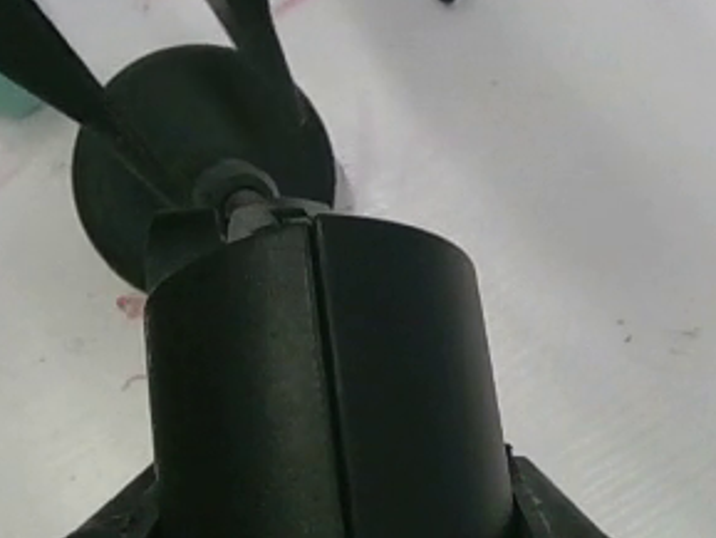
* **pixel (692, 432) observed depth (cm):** 38.9
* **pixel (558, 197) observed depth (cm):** 42.9
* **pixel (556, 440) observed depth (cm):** 39.7
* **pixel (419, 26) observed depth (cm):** 46.7
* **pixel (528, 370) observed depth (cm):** 40.8
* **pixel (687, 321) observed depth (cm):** 40.4
